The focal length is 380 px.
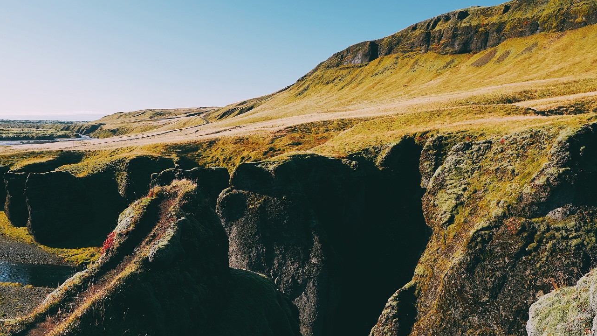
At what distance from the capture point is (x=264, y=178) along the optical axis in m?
46.2

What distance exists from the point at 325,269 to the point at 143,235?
84.4 ft

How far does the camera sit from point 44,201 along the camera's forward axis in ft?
215

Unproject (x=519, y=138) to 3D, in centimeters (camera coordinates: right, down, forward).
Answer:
(2239, -286, 4009)

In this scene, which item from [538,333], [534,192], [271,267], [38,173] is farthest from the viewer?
[38,173]

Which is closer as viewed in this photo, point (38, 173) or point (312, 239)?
point (312, 239)

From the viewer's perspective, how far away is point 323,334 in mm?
39380

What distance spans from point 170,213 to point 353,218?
3116cm

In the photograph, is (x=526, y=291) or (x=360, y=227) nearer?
(x=526, y=291)

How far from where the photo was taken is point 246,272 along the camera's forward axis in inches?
1021

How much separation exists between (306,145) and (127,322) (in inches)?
2571

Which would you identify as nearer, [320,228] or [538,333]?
[538,333]

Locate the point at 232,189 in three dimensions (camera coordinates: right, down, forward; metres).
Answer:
(-8.34, 2.73, 46.29)

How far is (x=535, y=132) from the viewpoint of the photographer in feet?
129

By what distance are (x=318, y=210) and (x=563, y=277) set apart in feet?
83.0

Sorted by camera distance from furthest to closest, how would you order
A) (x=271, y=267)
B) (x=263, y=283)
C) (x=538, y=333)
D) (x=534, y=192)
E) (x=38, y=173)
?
(x=38, y=173), (x=271, y=267), (x=534, y=192), (x=263, y=283), (x=538, y=333)

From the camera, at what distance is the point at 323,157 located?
50078mm

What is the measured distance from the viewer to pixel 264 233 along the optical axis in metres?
43.3

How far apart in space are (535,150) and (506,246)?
11.6 m

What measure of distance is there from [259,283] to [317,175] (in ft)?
80.2

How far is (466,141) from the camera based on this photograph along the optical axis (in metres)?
46.1

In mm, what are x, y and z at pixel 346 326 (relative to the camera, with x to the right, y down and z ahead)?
(5010, 17138, 40290)

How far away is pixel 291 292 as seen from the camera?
40.8 metres
